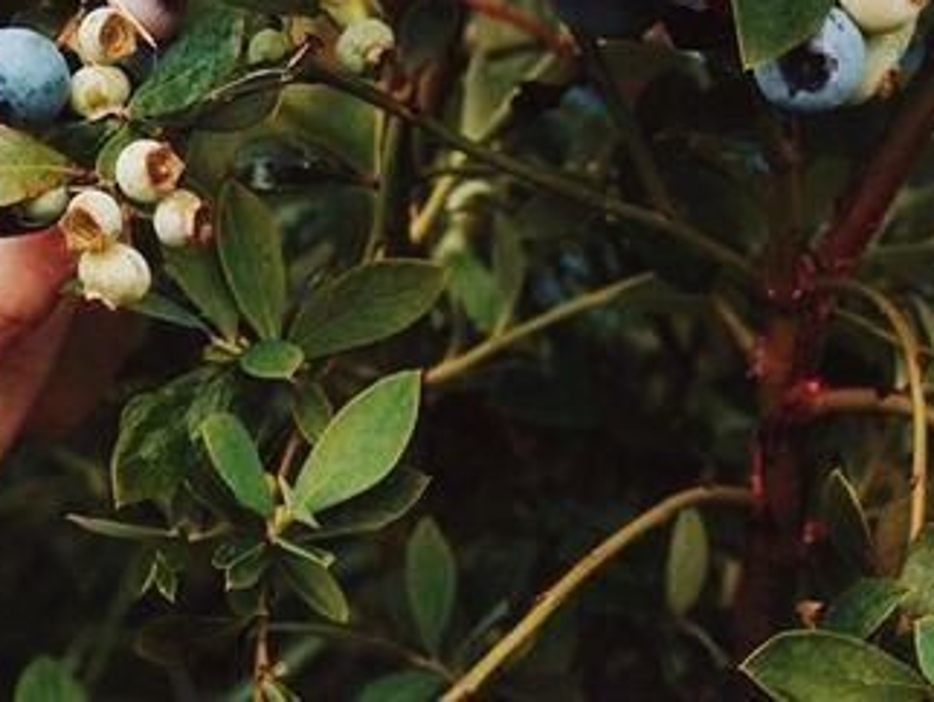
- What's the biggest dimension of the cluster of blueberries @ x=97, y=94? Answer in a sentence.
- The true length of the cluster of blueberries @ x=97, y=94, not its pixel size, is 1.6 in.
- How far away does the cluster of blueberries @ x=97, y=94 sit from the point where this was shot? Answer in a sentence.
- Seen from the camera, the cluster of blueberries @ x=97, y=94 lies at a depth of 23.8 in.
